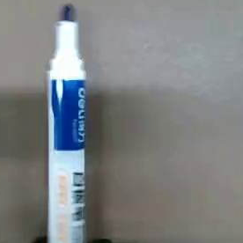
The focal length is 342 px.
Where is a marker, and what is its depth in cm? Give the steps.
Pixel: (67, 158)
Edges: (47, 167), (84, 167)
Apparent size = 84 - 47 = 37 px
Real size: about 1.5 cm
Depth = focal length * real size / apparent size = 342 * 1.5 / 37 = 13.9 cm
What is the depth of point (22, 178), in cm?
15.1
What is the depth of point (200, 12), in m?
0.142
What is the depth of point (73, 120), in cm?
13.5
